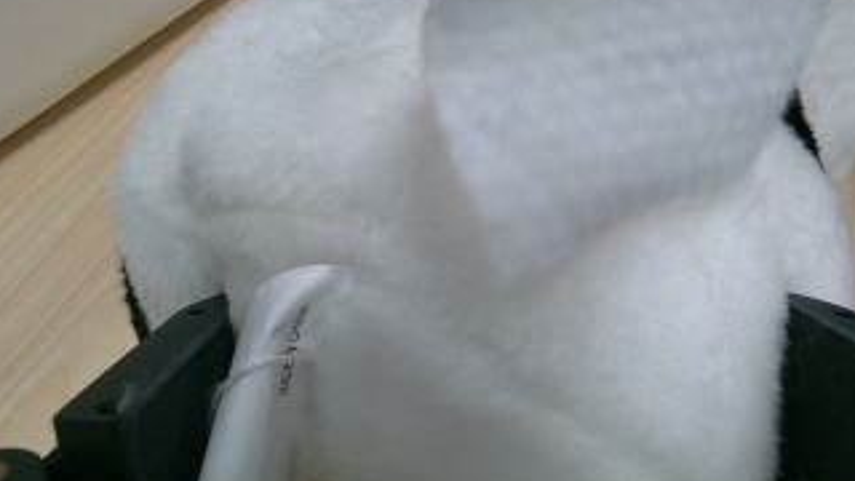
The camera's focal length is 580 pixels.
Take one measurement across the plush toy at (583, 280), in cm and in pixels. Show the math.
Physical size ≈ 11.3 cm
Endpoints: (132, 280), (850, 280)
Apparent size = 850 - 132 = 718 px
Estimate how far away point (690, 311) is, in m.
0.070
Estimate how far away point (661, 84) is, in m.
0.066
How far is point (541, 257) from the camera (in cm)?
6.6
